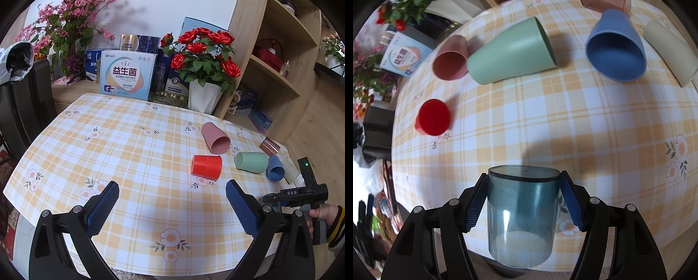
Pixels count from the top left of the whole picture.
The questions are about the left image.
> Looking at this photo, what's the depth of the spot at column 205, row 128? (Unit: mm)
440 millimeters
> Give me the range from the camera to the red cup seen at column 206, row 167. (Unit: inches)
11.7 inches
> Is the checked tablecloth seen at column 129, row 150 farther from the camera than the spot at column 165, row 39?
no
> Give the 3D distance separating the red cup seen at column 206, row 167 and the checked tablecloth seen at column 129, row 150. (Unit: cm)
19.9 centimeters
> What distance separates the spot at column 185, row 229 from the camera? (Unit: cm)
22.1 centimeters
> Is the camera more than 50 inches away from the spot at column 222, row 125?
no
